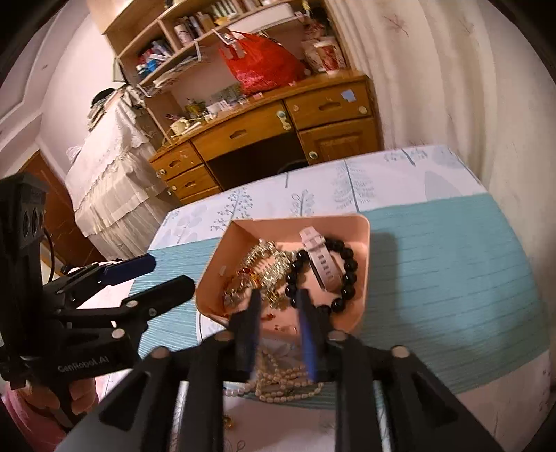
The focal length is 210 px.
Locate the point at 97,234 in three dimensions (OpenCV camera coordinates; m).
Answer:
(-1.727, -0.044, 1.486)

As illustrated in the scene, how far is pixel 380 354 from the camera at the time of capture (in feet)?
0.218

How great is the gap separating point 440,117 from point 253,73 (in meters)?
0.799

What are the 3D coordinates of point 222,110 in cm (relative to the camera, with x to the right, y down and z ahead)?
(-28.5, -65.3, 91.1)

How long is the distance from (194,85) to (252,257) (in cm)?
145.3

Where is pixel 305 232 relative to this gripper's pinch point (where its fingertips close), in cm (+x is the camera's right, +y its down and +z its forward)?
(2.6, -4.4, 8.4)

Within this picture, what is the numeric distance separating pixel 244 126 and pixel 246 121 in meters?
0.026

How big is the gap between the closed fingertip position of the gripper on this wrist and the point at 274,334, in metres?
0.061

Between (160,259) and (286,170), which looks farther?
(286,170)

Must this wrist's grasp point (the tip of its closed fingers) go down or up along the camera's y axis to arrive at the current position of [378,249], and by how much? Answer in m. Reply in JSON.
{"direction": "up", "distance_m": 0.026}

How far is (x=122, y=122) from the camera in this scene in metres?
0.903

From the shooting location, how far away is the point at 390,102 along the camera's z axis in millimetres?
436

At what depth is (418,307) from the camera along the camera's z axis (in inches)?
6.38

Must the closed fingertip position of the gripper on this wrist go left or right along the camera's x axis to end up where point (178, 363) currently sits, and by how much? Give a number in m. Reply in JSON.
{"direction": "left", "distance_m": 0.038}

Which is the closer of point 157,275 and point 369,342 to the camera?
point 369,342

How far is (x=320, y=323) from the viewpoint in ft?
0.285

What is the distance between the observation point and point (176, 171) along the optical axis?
1.041 m

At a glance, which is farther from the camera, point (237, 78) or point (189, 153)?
point (189, 153)

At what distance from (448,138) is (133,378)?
545mm

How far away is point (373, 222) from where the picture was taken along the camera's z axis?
245 millimetres

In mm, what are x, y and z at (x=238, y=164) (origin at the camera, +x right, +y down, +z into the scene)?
(-246, -457, 1233)

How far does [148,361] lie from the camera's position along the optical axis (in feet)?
0.178

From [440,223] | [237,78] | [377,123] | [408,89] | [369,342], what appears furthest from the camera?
[237,78]

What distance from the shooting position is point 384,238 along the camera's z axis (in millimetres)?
225

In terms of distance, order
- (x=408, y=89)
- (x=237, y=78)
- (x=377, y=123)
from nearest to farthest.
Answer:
(x=408, y=89), (x=377, y=123), (x=237, y=78)

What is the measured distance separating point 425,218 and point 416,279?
85mm

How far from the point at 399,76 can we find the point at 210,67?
121.8 centimetres
